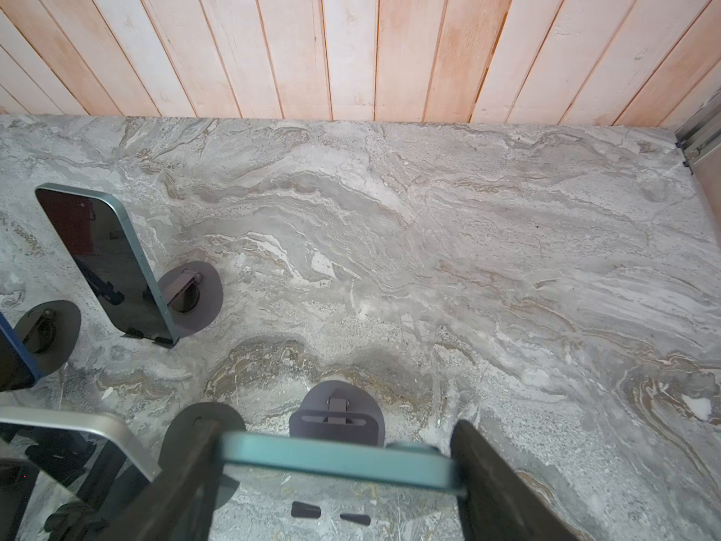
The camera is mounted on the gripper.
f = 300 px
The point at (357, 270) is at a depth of 34.2 cm.
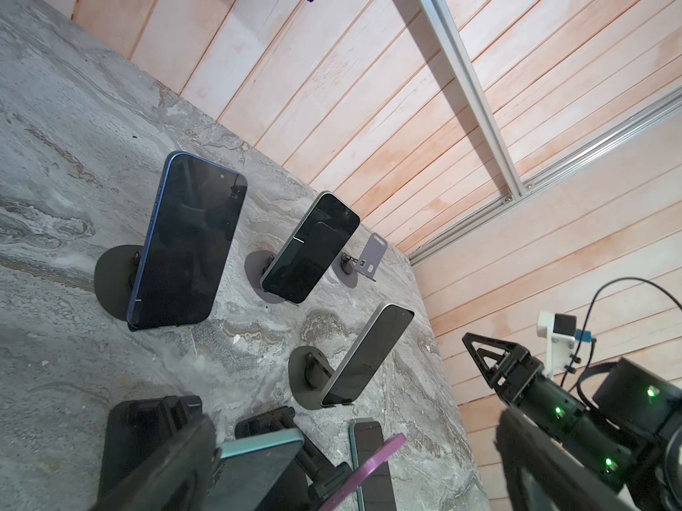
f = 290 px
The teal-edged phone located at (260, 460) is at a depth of 16.3 cm.
